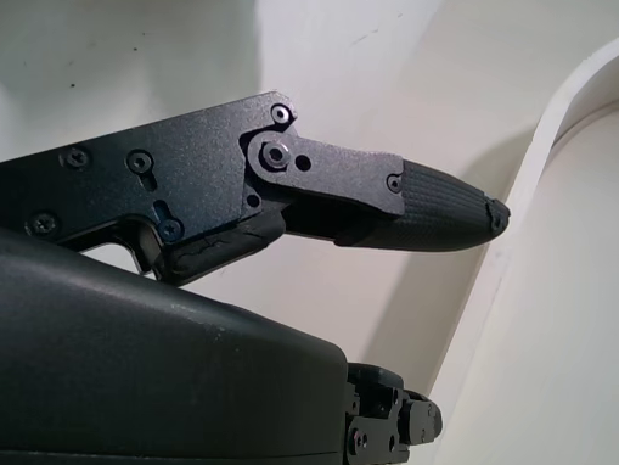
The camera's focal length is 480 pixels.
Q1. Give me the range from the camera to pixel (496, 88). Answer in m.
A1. It's roughly 0.947 meters from the lens.

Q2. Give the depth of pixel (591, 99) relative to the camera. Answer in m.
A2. Close to 0.899 meters.

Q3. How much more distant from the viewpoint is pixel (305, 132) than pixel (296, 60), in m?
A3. by 0.091 meters

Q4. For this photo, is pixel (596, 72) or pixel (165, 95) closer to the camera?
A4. It's pixel (165, 95).

